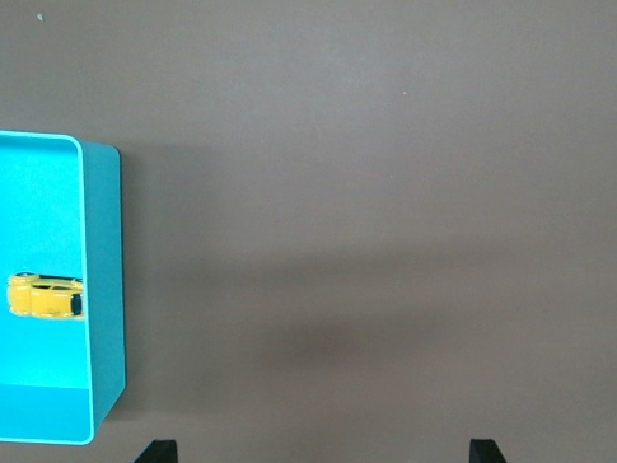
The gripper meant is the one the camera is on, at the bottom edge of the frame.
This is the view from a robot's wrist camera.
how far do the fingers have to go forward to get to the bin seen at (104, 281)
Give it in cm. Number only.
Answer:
36.0
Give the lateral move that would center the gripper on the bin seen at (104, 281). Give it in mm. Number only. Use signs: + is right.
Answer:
-258
